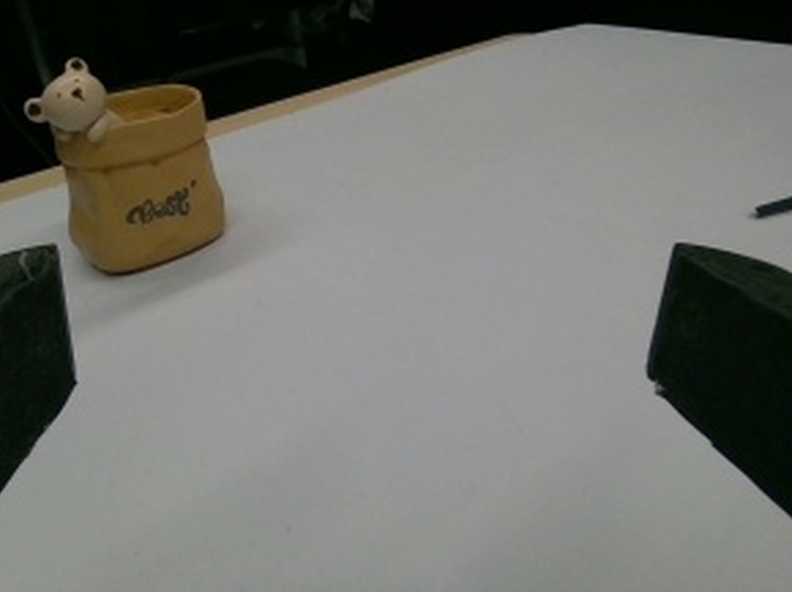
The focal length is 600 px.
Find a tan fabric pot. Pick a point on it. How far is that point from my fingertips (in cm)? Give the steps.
Where the fingertips would meet: pixel (372, 275), depth ≈ 11.2 cm
Tan fabric pot: pixel (140, 175), depth ≈ 28.9 cm
Ahead = object depth - fingertip depth = 28.9 - 11.2 = 17.7 cm
Right of the fingertips ≈ -9.7 cm
Down from the fingertips ≈ -4.5 cm
Straight-line distance = √(ahead² + right² + down²) = √(17.7² + (-9.7)² + (-4.5)²) = 20.7 cm
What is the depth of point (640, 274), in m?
0.265
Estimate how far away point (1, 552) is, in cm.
17.9
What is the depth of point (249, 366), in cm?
23.9
